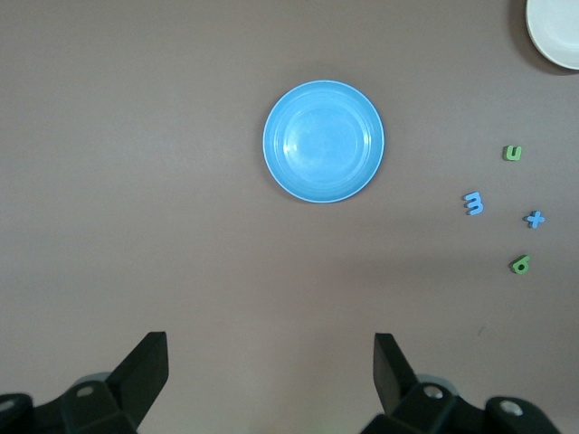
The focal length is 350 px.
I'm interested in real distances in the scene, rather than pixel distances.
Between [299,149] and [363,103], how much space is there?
128mm

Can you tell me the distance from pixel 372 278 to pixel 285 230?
0.179 m

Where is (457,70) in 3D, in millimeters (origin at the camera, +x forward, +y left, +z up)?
(582, -276, 251)

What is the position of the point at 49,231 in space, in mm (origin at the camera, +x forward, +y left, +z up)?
(635, 444, -20)

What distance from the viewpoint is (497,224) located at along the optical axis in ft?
2.006

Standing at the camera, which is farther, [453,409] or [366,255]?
[366,255]

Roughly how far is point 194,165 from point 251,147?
0.344 feet

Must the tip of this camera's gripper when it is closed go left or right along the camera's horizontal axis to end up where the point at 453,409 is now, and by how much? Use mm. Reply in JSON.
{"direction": "right", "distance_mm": 56}

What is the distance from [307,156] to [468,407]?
20.56 inches

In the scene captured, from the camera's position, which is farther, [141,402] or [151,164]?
[151,164]

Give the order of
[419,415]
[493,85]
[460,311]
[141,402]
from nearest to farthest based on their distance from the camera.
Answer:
[419,415] → [141,402] → [493,85] → [460,311]

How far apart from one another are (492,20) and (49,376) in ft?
3.347

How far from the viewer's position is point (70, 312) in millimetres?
652

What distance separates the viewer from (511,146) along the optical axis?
59.0 cm

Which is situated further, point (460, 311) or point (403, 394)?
point (460, 311)

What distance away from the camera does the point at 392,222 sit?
2.020 feet

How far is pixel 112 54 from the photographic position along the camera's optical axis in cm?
59.4

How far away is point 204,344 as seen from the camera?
0.653m

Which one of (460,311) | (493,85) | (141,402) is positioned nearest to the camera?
(141,402)

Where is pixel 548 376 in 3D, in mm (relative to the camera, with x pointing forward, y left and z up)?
(642, -473, -287)

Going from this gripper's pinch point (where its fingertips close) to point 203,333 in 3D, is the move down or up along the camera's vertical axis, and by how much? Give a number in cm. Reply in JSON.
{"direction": "down", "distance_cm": 14.7}

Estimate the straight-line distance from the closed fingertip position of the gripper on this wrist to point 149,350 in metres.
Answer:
0.056

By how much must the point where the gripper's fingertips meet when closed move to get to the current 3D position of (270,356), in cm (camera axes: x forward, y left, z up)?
(48.8, 3.1, -19.1)

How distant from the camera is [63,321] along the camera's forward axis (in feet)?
2.148

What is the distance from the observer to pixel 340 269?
24.74 inches

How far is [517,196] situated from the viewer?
604mm

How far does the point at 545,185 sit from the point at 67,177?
84.1 cm
